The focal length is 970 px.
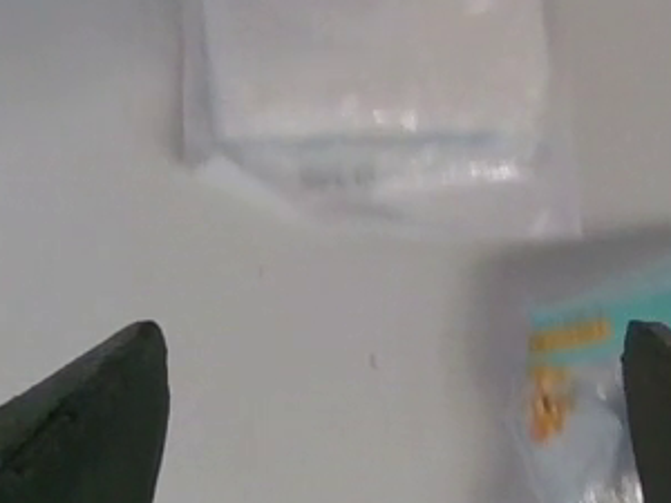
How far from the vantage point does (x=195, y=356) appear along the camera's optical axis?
0.23 m

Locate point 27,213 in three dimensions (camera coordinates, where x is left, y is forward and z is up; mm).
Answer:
(70, 226, 9)

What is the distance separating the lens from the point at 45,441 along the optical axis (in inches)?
4.01

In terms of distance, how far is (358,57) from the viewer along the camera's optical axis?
0.22m

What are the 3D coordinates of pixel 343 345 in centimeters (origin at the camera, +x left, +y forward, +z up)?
(-0.2, 23.8, -2.3)

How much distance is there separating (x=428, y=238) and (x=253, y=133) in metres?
0.05

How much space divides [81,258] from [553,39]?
125 millimetres

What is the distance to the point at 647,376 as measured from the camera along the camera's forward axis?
0.437 feet

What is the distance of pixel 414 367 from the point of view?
0.788ft

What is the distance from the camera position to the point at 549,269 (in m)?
0.24

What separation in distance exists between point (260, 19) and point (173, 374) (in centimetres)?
8.6

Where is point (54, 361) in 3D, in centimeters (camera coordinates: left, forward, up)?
(6.5, 23.1, -2.5)

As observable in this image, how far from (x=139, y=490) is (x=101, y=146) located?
0.11m

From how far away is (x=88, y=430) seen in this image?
0.374 ft

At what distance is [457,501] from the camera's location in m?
0.24

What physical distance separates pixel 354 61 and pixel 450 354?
7.6 cm

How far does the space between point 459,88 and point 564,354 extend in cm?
6.8

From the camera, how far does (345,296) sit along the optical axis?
0.776 feet
